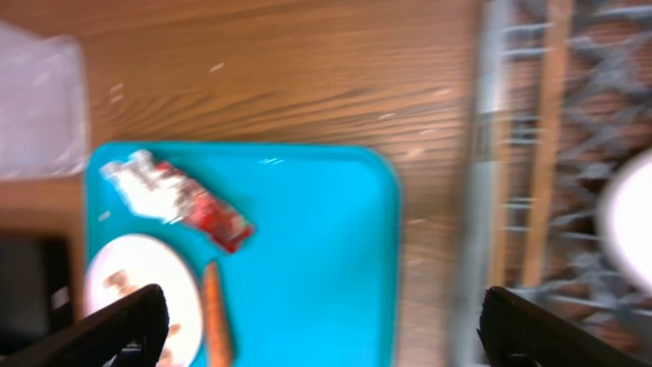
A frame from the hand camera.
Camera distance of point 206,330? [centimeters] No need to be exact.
Point 206,330 sits about 39 cm away.
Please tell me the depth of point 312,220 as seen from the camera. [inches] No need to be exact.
Depth: 14 in.
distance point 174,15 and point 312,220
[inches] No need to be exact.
I get 12 in.
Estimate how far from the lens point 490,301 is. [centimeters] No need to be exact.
It's 9 cm away.
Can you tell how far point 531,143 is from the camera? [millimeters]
269 mm or so.
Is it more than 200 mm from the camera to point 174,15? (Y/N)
Y
